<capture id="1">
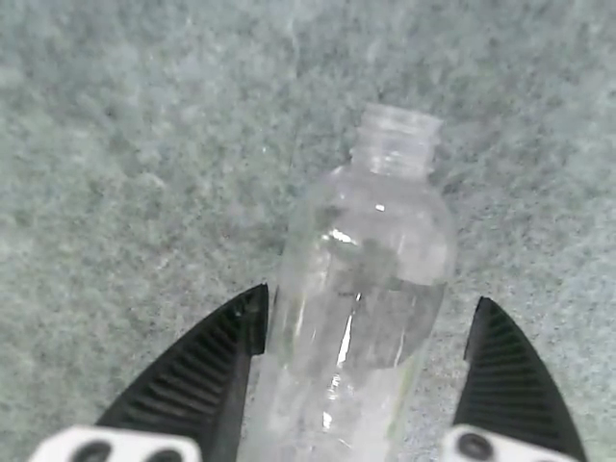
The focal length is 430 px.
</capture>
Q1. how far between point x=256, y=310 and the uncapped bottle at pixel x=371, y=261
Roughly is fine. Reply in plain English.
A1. Taking depth into account, point x=256, y=310 and the uncapped bottle at pixel x=371, y=261 are 3 centimeters apart.

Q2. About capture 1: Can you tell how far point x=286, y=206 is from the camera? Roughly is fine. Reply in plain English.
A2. The distance from the camera to point x=286, y=206 is 13 centimeters.

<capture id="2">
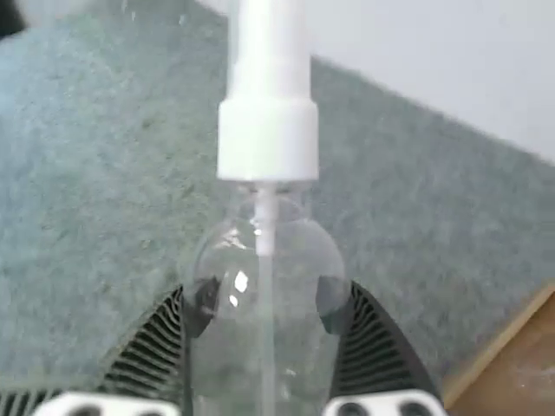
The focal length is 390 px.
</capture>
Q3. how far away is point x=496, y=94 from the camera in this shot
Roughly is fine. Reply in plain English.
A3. The distance from the camera to point x=496, y=94 is 41 centimeters.

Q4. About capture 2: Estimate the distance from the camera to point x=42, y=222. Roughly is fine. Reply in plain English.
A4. Along the camera's viewing axis, point x=42, y=222 is 34 centimeters out.

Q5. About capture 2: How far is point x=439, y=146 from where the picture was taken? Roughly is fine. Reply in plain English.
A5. The distance between the camera and point x=439, y=146 comes out to 41 centimeters.

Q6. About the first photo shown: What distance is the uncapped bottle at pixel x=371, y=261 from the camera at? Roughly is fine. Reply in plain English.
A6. The estimated depth of the uncapped bottle at pixel x=371, y=261 from the camera is 12 centimeters.

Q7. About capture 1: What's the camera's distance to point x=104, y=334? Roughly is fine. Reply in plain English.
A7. Seen from the camera, point x=104, y=334 lies at a depth of 13 centimeters.

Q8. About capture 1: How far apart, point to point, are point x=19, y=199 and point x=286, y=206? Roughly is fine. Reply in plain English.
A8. Measured in 3D, the distance from point x=19, y=199 to point x=286, y=206 is 7 centimeters.

